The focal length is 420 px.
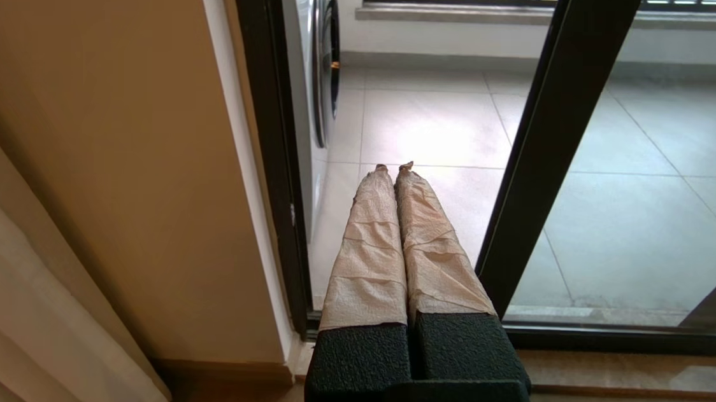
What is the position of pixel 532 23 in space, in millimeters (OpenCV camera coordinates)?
(947, -964, 2261)

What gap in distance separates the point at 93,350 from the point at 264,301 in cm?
34.6

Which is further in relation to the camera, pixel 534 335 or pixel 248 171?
pixel 534 335

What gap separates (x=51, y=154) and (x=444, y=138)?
1.55 m

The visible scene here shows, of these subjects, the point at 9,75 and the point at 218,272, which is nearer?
the point at 9,75

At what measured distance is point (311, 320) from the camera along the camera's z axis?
107.4 centimetres

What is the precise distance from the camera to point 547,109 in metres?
0.60

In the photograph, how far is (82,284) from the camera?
0.81 metres

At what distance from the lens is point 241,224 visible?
2.289ft

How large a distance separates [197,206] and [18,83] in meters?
0.29

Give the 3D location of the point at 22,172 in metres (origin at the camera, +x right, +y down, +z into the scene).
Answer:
(-0.566, -0.048, 0.699)

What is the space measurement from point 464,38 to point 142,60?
216.6cm

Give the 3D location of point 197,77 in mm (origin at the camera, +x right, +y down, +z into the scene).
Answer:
(-199, -154, 519)

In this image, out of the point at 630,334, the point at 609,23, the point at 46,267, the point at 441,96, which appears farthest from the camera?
the point at 441,96

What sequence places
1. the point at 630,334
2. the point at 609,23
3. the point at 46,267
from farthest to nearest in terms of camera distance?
the point at 630,334, the point at 46,267, the point at 609,23

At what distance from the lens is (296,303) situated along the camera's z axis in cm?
100.0

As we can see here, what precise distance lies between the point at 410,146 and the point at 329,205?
520 mm

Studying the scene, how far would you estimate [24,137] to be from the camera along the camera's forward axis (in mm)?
640

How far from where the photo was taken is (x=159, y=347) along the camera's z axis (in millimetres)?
1077

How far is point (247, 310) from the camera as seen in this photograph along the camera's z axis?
2.889 feet

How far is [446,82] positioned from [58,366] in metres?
2.07

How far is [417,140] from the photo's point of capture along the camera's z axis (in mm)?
1915

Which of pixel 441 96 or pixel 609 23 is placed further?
pixel 441 96
